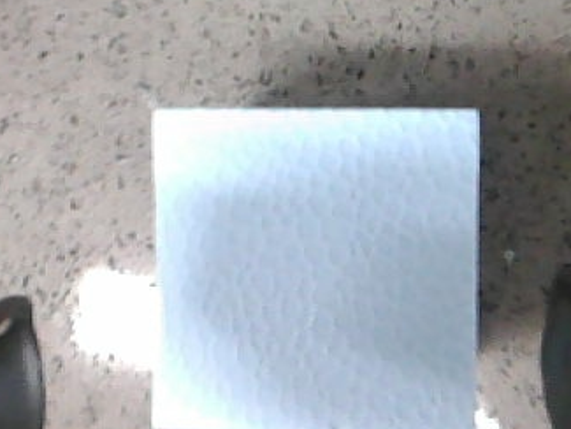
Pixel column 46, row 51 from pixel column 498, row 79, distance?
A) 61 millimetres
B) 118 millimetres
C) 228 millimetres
B
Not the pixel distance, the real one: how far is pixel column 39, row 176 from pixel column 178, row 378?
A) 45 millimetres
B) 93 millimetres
B
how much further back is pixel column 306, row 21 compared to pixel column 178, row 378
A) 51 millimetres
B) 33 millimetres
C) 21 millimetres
A
